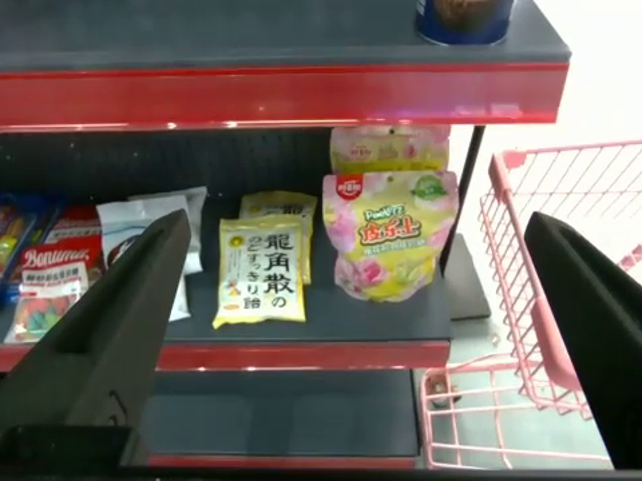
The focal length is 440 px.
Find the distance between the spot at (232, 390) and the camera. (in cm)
It's roughly 94.5 centimetres from the lens.
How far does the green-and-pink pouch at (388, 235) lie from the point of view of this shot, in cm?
The green-and-pink pouch at (388, 235) sits about 58.1 centimetres away.
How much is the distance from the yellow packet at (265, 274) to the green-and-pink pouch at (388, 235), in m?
The distance is about 0.202 metres.
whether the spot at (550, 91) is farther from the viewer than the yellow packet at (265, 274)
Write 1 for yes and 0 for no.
0
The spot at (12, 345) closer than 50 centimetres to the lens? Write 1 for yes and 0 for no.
0
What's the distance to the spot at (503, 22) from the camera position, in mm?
The spot at (503, 22) sits about 289 millimetres away.
